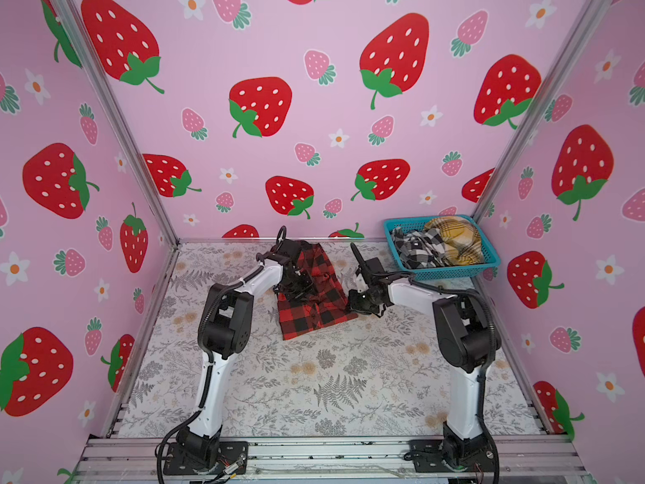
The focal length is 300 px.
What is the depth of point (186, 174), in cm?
104.7
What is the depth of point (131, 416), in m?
0.82
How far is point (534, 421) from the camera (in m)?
0.82
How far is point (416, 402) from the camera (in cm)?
84.2
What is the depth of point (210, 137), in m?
0.95
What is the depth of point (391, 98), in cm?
86.8
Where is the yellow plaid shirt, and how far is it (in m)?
(462, 243), 1.092 m
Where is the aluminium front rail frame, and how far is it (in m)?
(112, 468), 0.740 m
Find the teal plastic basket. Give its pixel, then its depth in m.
(445, 246), 1.104 m
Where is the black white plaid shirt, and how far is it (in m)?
(424, 248), 1.077 m
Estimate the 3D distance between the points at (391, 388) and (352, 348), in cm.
15.7
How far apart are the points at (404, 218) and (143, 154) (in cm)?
94.0
